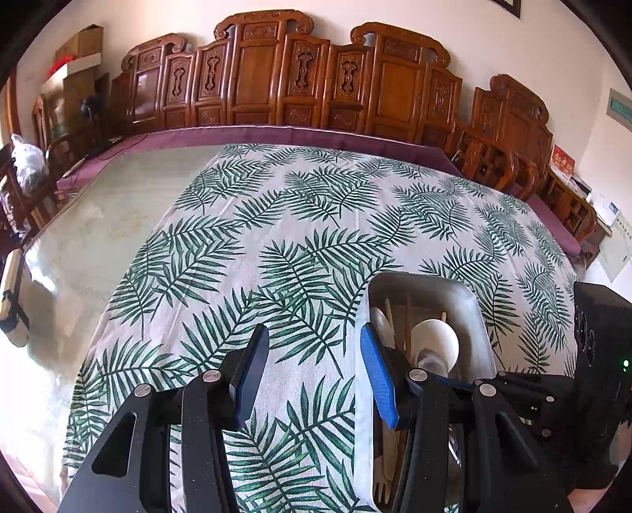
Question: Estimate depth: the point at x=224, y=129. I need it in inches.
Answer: roughly 37.7 in

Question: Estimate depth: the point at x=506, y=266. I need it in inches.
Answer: roughly 13.0 in

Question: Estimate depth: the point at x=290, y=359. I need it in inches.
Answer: roughly 8.2 in

